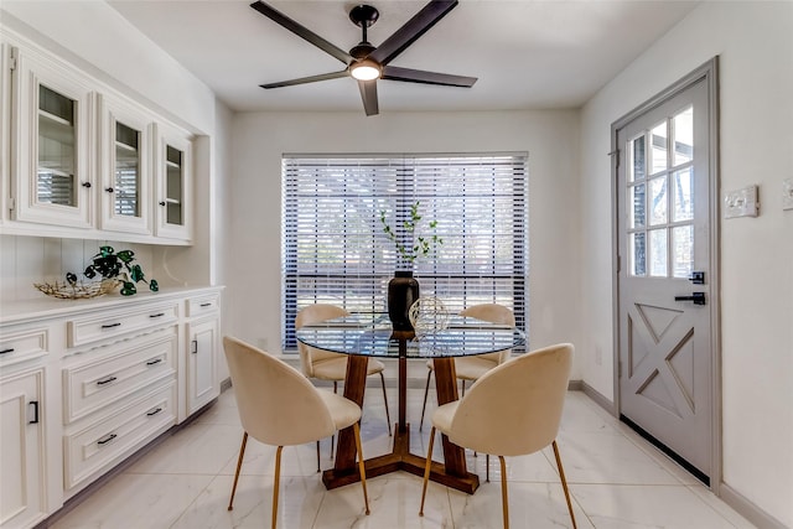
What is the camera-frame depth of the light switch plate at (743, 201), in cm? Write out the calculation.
Edge pixels: (723, 201), (759, 201)
True span parallel to the image plane ≈ 16.4 cm
Apparent span = 759 - 723 = 36 px
Focal length ≈ 380 px
Distance = focal length × true span / apparent span = 380 × 16.4 / 36 = 173.1 cm
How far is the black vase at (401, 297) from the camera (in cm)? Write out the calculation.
Edge pixels: (404, 269), (404, 332)
True span parallel to the image plane ≈ 36.9 cm
Apparent span = 332 - 269 = 63 px
Distance = focal length × true span / apparent span = 380 × 36.9 / 63 = 222.6 cm
